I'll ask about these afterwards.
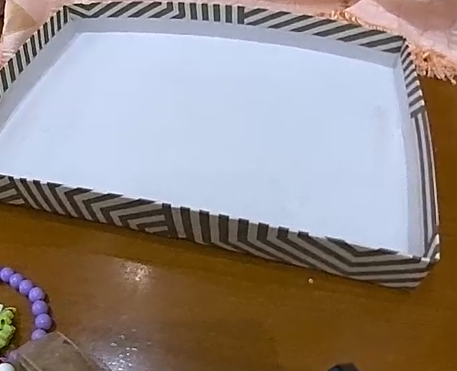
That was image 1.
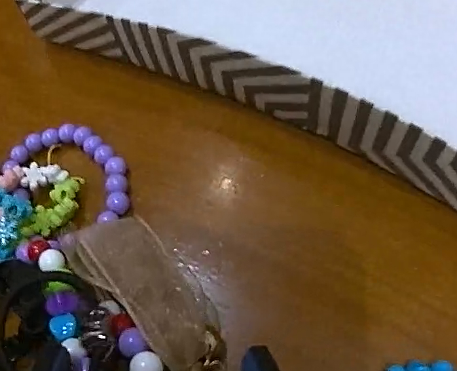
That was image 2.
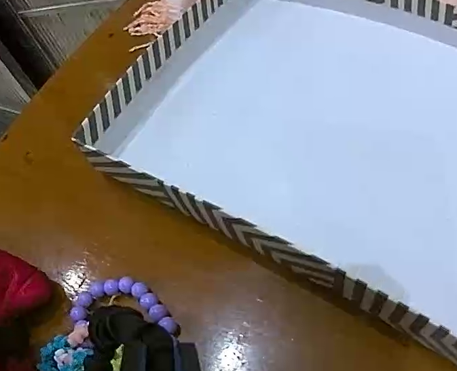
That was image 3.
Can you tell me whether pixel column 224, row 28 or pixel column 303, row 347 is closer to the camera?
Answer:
pixel column 303, row 347
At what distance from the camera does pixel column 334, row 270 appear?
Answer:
170 mm
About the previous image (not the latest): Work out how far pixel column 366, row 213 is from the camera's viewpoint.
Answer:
168 mm
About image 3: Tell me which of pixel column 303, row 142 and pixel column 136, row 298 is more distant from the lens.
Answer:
pixel column 303, row 142
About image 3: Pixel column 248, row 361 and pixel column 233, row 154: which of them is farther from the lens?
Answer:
pixel column 233, row 154
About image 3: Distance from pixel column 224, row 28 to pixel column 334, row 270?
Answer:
243 mm
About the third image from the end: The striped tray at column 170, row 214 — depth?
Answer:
220 mm
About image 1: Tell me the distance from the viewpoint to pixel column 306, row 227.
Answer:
250 mm
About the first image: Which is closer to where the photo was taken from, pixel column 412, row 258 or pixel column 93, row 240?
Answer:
pixel column 412, row 258
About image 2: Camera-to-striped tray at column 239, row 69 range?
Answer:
173 mm
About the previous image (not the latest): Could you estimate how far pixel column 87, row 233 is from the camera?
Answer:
132 mm
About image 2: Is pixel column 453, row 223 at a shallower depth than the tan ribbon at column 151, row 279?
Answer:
nope
